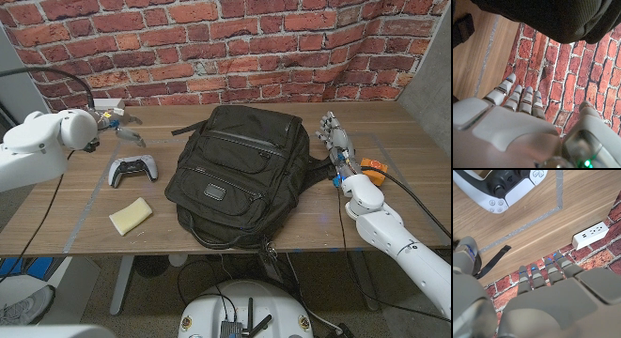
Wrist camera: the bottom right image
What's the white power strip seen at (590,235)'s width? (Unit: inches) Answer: Around 2.8 in across.
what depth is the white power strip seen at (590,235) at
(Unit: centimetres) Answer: The white power strip seen at (590,235) sits about 50.8 cm away.
